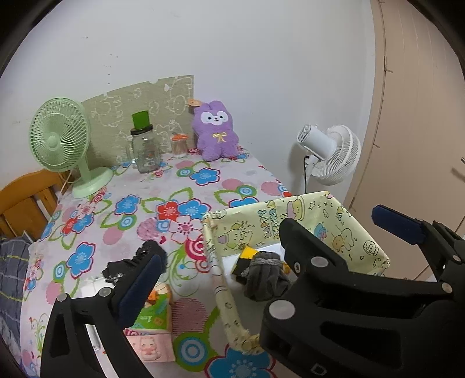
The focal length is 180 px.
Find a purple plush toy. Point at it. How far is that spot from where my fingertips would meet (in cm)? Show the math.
Where the fingertips would meet: at (234, 250), depth ≈ 13.1 cm
Purple plush toy: at (212, 124), depth ≈ 52.4 cm
Forward = object depth − fingertip depth = 52.4 − 13.1 = 39.3 cm
Right of the fingertips ≈ -7.0 cm
Down from the fingertips ≈ -28.5 cm
Straight-line distance = √(forward² + right² + down²) = √(39.3² + (-7.0)² + (-28.5)²) = 49.0 cm
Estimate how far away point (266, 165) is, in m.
0.830
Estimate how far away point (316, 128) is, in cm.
61.5
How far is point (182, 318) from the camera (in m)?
0.197
